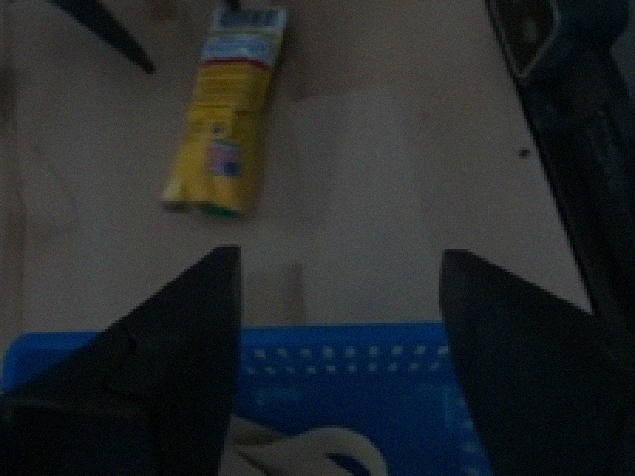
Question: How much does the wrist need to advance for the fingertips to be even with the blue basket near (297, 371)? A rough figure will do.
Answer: 8 centimeters.

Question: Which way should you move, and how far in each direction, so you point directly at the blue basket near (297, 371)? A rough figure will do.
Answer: Left: 0 centimeters and down: 8 centimeters.

